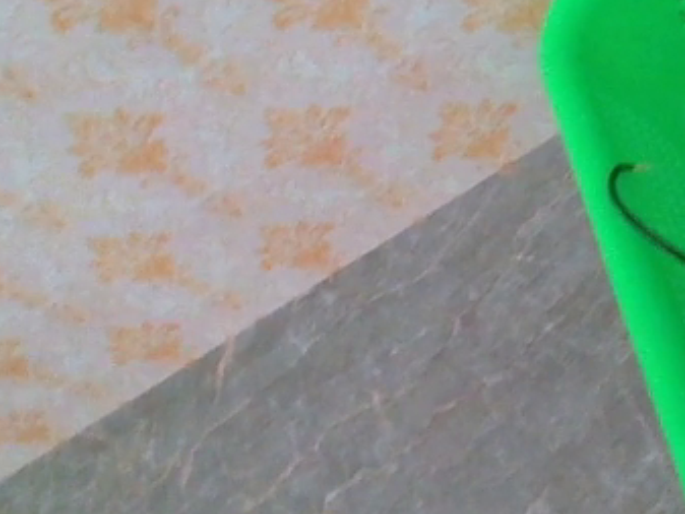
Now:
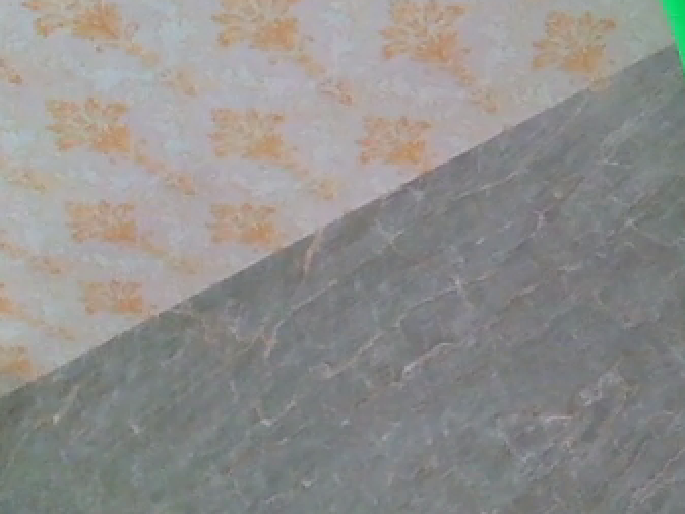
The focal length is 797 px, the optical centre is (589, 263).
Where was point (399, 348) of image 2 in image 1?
[319, 475]
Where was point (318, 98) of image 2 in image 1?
[203, 214]
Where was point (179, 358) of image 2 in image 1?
[93, 489]
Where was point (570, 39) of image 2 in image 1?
[470, 127]
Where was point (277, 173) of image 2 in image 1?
[173, 291]
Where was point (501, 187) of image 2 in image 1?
[414, 288]
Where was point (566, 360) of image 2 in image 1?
[492, 487]
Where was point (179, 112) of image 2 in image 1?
[51, 246]
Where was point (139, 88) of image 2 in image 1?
out of view
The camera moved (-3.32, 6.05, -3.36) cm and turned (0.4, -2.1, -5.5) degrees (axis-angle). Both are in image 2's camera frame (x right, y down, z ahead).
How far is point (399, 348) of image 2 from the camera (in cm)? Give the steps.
Match in image 1: (319, 475)
Lens distortion: small
With the camera's turn undone = (319, 475) rotated by (-0.4, 2.1, 5.5) degrees = (332, 453)
Shift in y = 453 − 348 = 105 px
Pixels from centre = 453 − 263 = 190 px
Depth = (focal length × move down − pixels from centre × move ahead) ÷ shift = (797 × 6.05 − 190 × (-3.36)) ÷ 105 = (4821.85 − (-638.4)) ÷ 105 = 5460.25 ÷ 105 = 52.0 cm
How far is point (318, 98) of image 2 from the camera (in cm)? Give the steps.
Match in image 1: (203, 214)
Lens distortion: small
With the camera's turn undone = (203, 214) rotated by (-0.4, 2.1, 5.5) degrees = (245, 186)
Shift in y = 186 − 98 = 88 px
Pixels from centre = 186 − 263 = -77 px
Depth = (focal length × move down − pixels from centre × move ahead) ÷ shift = (797 × 6.05 − (-77) × (-3.36)) ÷ 88 = (4821.85 − 258.72) ÷ 88 = 4563.13 ÷ 88 = 51.9 cm
